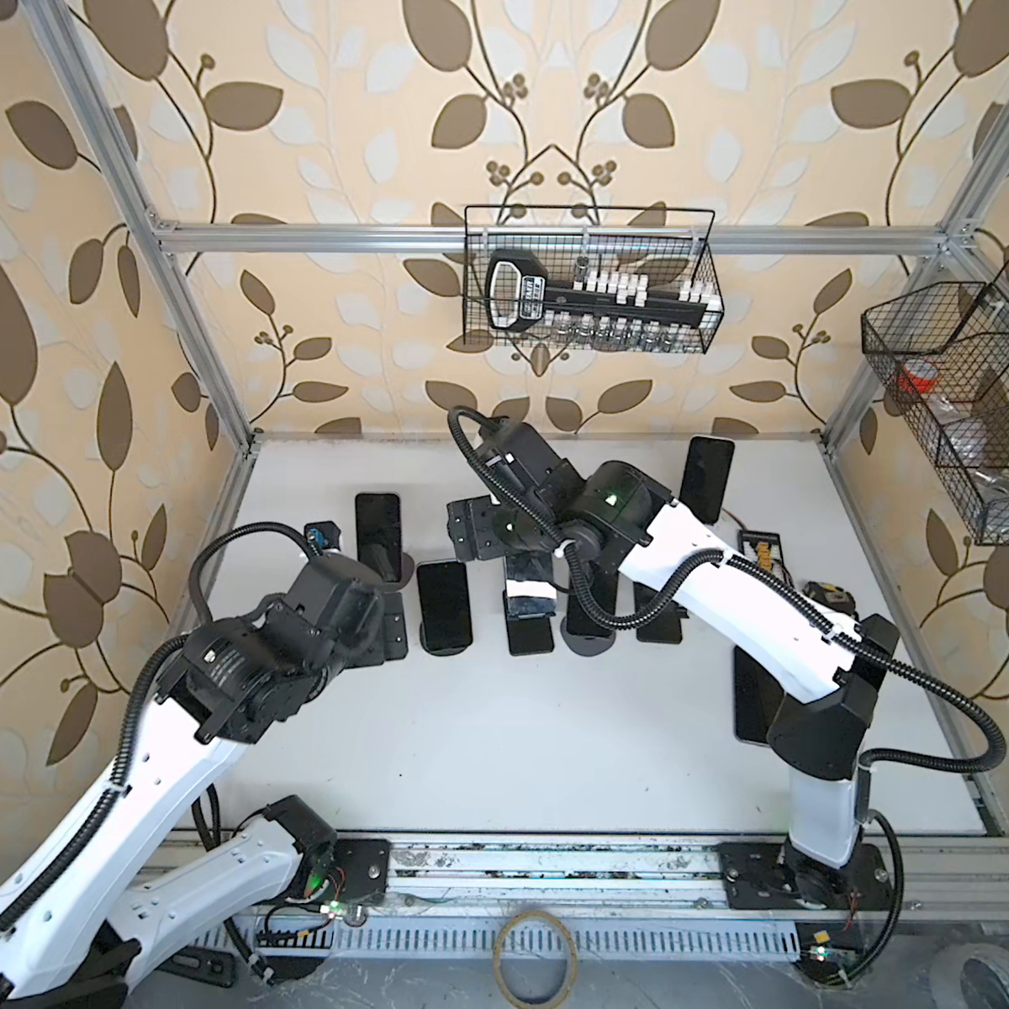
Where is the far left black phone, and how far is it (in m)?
(377, 525), 0.973 m
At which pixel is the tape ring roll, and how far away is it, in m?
(570, 946), 0.703 m
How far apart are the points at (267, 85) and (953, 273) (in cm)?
100.2
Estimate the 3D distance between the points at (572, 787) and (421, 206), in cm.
85.0
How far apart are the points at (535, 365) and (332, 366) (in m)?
0.37
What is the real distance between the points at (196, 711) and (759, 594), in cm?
41.9
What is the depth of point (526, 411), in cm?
122.3
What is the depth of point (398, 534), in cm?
96.2
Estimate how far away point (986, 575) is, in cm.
88.6
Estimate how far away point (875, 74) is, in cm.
78.5
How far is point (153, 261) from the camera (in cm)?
95.1
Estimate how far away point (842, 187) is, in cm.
89.1
